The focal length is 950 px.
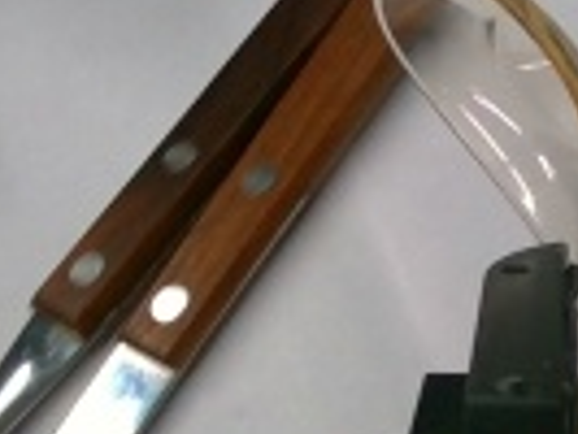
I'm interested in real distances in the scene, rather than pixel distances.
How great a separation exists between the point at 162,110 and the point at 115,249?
0.039 m

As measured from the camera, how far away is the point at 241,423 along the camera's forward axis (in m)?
0.167

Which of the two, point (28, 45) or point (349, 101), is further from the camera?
point (28, 45)

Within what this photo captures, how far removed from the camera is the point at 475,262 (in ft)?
0.552

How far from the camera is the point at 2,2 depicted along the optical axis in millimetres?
238

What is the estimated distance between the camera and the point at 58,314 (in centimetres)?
17.7

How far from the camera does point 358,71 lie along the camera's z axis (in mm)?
185

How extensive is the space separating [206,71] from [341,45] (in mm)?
34

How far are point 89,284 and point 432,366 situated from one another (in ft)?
0.202

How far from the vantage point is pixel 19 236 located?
0.661 feet

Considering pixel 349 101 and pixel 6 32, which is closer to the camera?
pixel 349 101

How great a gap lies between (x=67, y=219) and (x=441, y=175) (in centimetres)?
7.3

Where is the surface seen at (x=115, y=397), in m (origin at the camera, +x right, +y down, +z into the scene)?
(-0.028, 0.031, 0.171)

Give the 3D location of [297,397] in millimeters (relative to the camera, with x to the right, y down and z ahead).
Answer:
(2, 31, 166)

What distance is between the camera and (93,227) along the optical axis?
7.25 inches

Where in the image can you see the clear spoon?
(506, 110)

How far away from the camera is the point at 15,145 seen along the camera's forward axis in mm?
214
